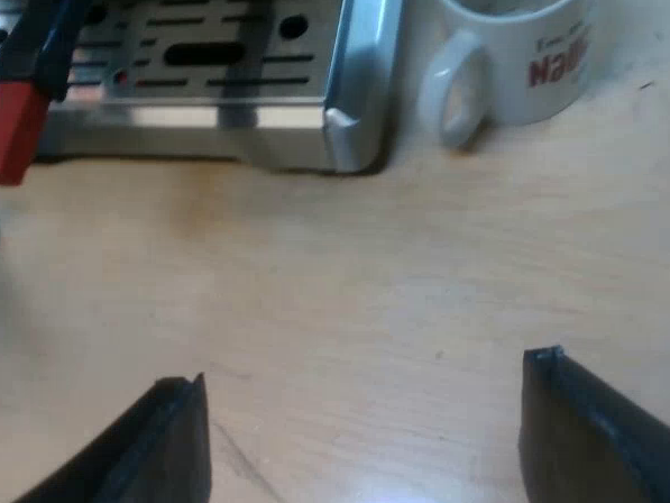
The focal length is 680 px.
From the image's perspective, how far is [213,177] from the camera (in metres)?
0.463

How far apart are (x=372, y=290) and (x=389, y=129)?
10.9 centimetres

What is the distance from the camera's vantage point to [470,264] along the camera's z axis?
393mm

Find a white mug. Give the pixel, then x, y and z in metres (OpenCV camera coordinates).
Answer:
(515, 49), at (0.092, -0.103, 0.351)

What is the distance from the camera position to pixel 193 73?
0.427 meters

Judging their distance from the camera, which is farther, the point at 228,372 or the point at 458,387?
the point at 228,372

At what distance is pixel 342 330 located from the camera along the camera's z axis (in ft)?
1.306

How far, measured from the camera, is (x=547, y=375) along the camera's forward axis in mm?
104

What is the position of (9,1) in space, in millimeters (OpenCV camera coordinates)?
(-232, -179, 499)

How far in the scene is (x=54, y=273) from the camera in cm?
46.8

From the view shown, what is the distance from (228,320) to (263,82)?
0.145m

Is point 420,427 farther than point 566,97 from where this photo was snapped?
No

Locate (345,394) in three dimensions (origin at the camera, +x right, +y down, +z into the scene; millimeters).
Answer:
(6, 80, 383)

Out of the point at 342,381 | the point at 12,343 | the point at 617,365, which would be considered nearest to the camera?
the point at 617,365

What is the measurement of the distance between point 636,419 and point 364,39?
0.352 m

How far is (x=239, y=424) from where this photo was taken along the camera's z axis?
0.393m

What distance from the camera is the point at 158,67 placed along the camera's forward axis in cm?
43.7

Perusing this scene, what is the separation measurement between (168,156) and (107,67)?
0.069 m
